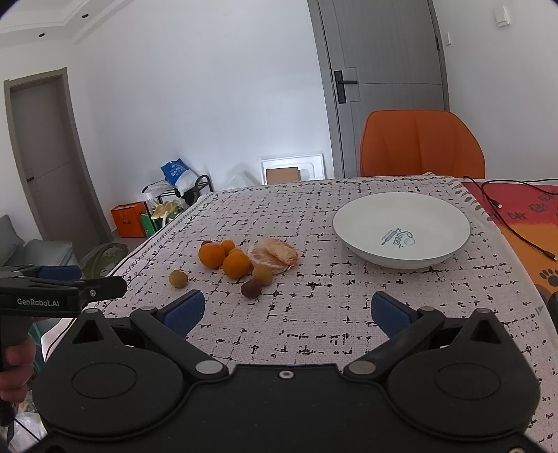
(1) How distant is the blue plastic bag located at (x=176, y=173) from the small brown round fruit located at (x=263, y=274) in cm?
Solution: approx. 186.4 cm
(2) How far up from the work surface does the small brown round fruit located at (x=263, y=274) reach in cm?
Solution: approx. 1.9 cm
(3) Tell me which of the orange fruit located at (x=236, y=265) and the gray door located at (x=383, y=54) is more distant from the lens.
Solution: the gray door
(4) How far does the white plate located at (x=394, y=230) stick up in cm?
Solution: approx. 3.7 cm
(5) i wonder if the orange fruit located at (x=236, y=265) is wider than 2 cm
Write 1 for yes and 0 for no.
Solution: 1
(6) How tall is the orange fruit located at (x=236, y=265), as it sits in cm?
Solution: approx. 3.0 cm
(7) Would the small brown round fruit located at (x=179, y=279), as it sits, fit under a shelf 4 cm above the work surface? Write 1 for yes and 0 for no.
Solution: 1
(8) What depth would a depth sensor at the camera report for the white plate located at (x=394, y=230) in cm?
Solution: approx. 38.1 cm
